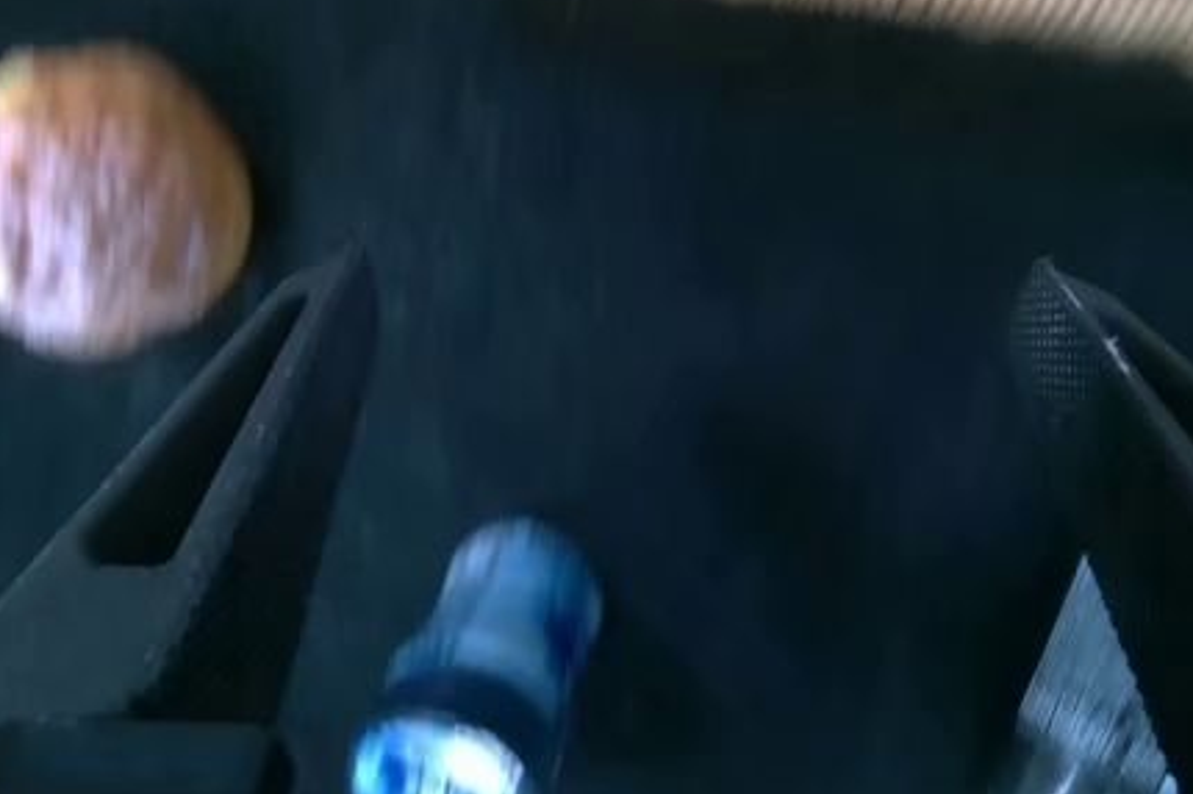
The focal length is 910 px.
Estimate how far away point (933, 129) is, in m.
0.226
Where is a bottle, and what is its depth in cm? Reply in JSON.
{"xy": [461, 737], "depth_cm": 19.8}
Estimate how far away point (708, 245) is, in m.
0.243
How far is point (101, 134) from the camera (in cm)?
21.3
